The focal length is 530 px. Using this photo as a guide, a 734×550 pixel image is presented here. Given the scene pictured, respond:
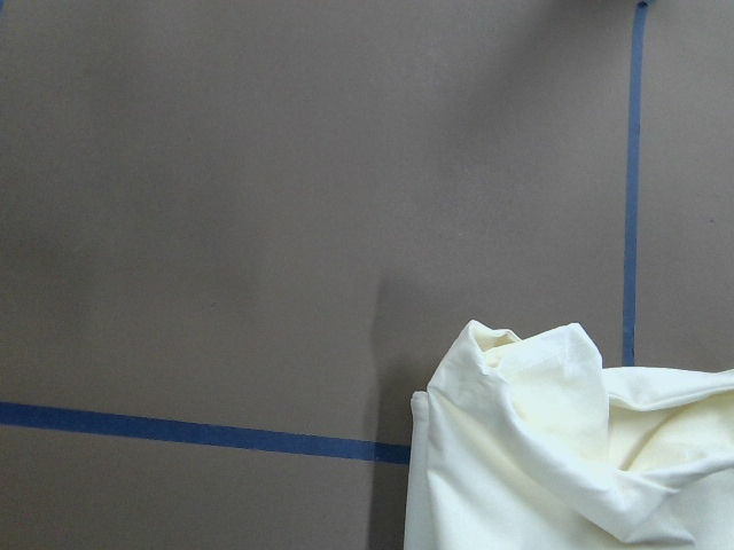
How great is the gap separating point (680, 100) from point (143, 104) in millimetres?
372

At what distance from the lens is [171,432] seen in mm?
260

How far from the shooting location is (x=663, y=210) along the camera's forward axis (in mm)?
375

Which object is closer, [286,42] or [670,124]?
[286,42]

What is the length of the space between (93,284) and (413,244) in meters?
0.171

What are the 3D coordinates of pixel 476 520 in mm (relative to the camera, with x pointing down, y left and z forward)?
(124, -56, 272)

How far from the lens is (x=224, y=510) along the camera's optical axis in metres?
0.262

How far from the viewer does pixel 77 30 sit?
0.904ft

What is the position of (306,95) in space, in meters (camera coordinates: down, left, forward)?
(-0.105, 0.035, 0.308)

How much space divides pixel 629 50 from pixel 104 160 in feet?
1.186

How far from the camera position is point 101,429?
0.825 feet

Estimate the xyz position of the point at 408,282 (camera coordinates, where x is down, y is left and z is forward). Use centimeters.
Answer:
(0.2, -2.4, 30.9)

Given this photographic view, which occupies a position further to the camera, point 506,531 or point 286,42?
point 286,42

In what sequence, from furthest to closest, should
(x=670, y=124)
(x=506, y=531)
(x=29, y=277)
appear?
(x=670, y=124), (x=506, y=531), (x=29, y=277)

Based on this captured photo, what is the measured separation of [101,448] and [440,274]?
0.199 metres

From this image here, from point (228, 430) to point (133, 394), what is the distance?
49 mm

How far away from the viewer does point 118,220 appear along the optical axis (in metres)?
0.267

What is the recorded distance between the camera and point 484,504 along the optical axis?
274 mm

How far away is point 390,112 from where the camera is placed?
0.322 meters

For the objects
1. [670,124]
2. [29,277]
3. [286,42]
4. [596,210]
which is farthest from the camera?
[670,124]

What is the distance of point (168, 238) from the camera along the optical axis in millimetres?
273

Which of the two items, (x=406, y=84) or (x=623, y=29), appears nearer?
(x=406, y=84)

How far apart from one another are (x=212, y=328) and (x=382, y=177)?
0.129 meters
